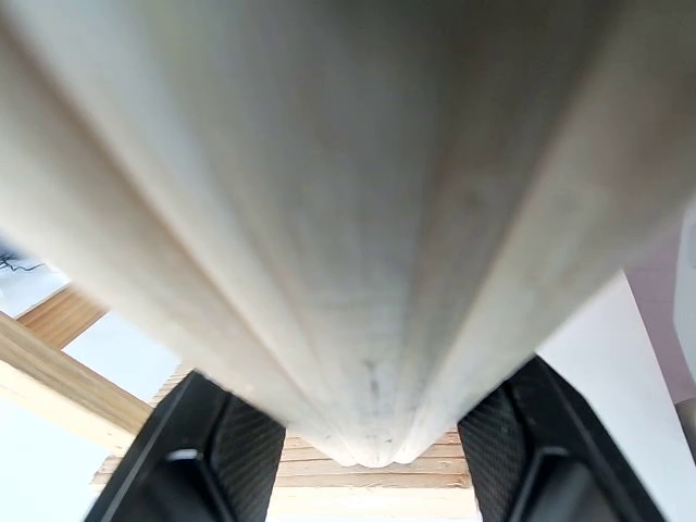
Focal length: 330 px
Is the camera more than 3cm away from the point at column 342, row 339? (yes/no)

yes

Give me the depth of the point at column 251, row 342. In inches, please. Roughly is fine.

2

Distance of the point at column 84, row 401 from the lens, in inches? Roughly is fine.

6

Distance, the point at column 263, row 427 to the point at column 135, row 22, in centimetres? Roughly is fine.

7

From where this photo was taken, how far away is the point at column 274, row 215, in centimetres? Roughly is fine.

4

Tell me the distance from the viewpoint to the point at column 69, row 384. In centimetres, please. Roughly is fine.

15

